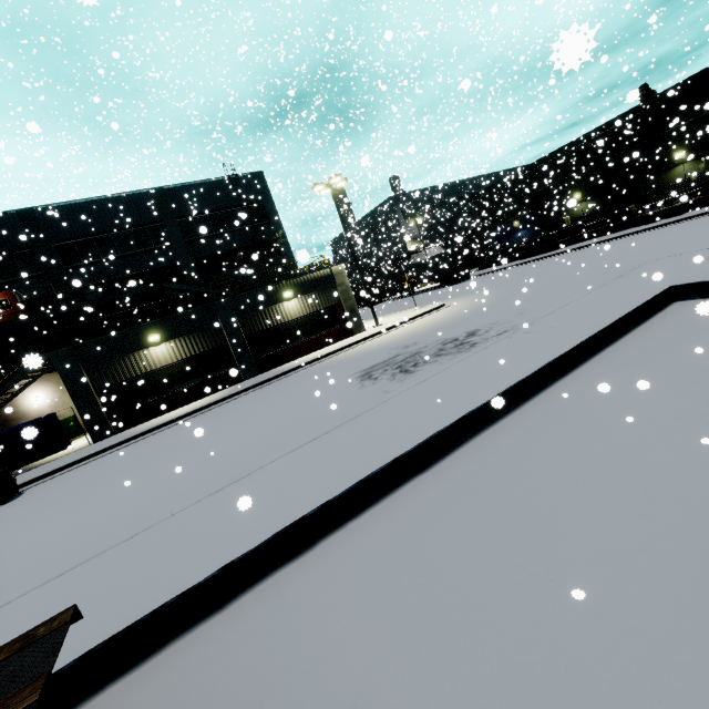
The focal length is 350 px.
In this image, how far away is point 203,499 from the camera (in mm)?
6641

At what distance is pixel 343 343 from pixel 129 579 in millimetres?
17587

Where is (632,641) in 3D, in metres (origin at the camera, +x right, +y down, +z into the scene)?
(2.07, 2.14, 2.64)

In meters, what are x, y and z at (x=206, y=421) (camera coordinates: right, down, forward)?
(-6.21, 2.81, 14.88)

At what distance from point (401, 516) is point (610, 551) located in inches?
94.5

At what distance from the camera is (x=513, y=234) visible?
5166 centimetres

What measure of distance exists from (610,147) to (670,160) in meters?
11.6

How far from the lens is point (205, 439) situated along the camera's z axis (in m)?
12.1

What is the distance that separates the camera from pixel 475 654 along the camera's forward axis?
9.60ft

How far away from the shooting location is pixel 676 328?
7.96 meters

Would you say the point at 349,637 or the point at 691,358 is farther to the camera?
the point at 691,358

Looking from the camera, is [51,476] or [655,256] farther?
[655,256]

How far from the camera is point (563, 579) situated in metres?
3.28

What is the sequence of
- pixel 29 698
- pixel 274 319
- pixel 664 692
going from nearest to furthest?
pixel 29 698 → pixel 664 692 → pixel 274 319

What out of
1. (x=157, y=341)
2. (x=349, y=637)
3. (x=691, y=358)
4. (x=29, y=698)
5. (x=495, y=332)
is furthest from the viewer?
(x=157, y=341)

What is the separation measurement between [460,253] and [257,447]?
39279 mm

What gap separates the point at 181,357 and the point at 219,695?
19.0 meters

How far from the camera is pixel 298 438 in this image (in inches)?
352

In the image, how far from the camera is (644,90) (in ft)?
171

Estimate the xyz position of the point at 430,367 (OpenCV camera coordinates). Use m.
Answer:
(2.37, 0.40, 11.05)

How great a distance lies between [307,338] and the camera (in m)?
23.6

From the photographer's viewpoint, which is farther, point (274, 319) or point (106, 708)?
point (274, 319)

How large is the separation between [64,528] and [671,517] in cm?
1147
